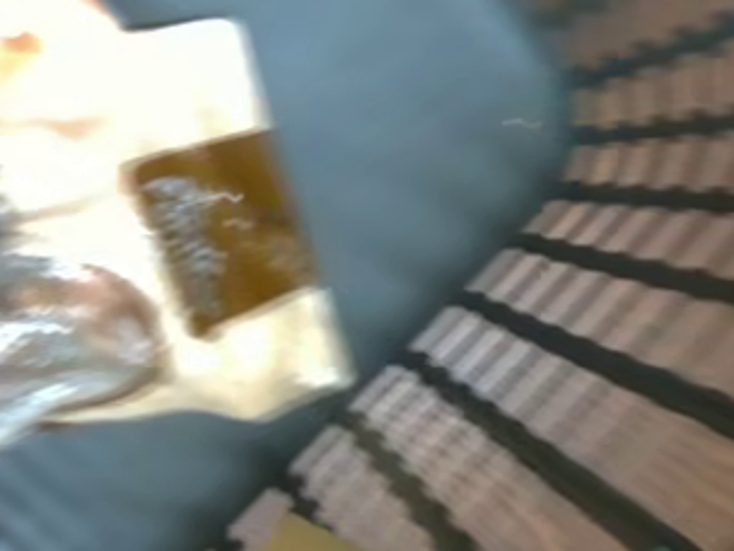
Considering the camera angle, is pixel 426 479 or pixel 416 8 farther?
pixel 416 8

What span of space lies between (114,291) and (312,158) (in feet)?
0.323

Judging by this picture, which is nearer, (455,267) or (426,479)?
(426,479)

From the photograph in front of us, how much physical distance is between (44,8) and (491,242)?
196mm

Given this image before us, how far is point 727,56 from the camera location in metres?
0.260

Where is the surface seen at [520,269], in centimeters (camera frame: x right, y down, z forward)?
(6.5, -0.3, 32.6)

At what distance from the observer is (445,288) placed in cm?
36.2

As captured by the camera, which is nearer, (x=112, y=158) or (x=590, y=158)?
(x=112, y=158)

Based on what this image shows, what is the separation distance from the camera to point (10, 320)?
0.979ft

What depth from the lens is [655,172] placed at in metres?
0.288

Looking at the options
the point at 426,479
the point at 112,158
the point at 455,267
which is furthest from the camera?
the point at 455,267

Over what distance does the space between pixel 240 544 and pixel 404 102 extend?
0.202 metres

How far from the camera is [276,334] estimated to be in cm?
33.8

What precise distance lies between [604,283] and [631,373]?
0.175ft

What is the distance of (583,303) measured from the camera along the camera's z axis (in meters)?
0.269

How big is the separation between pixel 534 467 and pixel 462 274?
153mm

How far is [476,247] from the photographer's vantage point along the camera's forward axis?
361 mm

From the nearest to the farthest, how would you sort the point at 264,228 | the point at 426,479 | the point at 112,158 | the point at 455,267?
the point at 426,479, the point at 112,158, the point at 264,228, the point at 455,267

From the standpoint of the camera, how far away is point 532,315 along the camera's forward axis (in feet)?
0.946

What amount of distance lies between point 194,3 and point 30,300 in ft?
0.430

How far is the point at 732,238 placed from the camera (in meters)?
0.230

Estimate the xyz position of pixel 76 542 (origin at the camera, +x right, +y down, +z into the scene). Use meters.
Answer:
(-0.120, 0.112, 0.336)

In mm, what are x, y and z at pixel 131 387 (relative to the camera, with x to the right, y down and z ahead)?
(-91, 45, 320)
